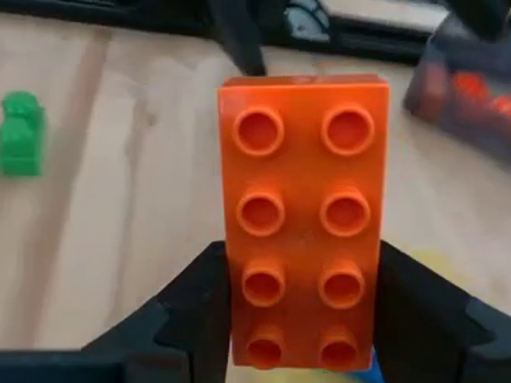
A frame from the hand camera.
Can you estimate how wide the orange block located at (307, 220) actually is?
A. 0.06 meters
B. 0.03 meters
-> B. 0.03 meters
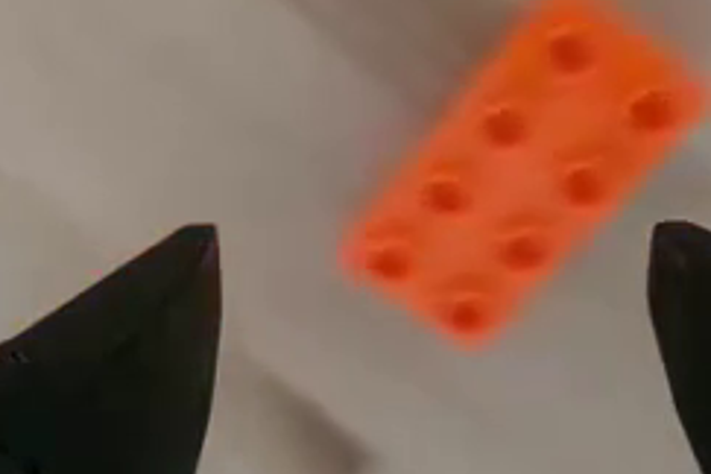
Can you estimate how wide the small orange studded plastic brick located at (528, 200) actually is?
A. 0.03 meters
B. 0.02 meters
-> A. 0.03 meters
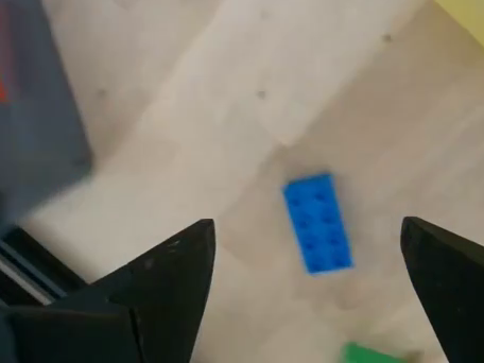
Can you estimate how wide the blue block located at (318, 224) actually is?
A. 0.06 meters
B. 0.03 meters
-> B. 0.03 meters
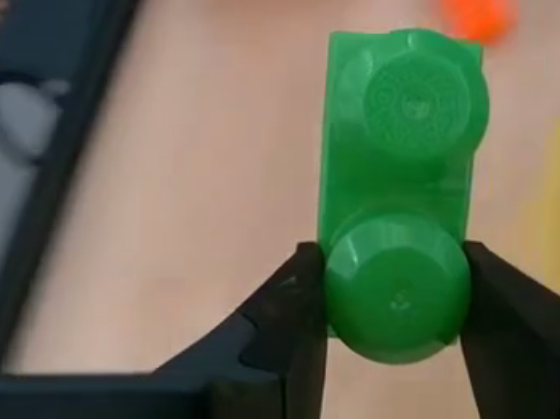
Can you estimate how wide the green block located at (401, 198) actually is (m)? Roughly is fine.
-> 0.03 meters
